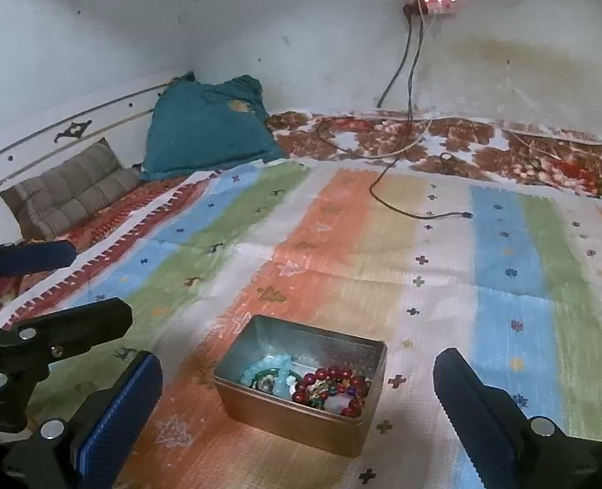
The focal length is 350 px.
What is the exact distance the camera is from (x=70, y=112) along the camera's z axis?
2.852 ft

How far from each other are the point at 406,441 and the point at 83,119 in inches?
46.16

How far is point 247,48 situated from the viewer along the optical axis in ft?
3.824

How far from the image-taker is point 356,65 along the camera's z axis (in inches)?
41.30

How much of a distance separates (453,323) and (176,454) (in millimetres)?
344

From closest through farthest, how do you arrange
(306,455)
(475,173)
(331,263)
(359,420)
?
(359,420), (306,455), (331,263), (475,173)

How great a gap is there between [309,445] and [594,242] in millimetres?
625

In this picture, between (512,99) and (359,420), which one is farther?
(512,99)

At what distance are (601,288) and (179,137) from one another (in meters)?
1.086

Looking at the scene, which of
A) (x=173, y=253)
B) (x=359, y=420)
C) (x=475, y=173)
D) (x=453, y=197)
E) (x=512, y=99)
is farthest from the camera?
(x=512, y=99)

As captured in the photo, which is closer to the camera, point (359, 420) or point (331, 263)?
point (359, 420)

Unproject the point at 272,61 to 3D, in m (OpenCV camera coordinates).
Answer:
(-0.105, -0.667, 1.159)

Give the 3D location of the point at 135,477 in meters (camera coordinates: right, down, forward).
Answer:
(-0.153, 0.211, 0.243)

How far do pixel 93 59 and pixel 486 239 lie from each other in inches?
48.27

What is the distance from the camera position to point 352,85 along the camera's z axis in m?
1.093

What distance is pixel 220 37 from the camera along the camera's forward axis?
117.8cm

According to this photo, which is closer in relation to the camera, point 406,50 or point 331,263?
point 331,263

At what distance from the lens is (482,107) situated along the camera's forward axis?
93.9cm

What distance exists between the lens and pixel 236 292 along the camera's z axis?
19.04 inches

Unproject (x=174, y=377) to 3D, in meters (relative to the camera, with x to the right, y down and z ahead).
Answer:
(-0.141, 0.146, 0.352)

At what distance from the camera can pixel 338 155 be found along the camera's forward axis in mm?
936

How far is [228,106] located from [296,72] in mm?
273

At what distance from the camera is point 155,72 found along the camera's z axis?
1.139 m
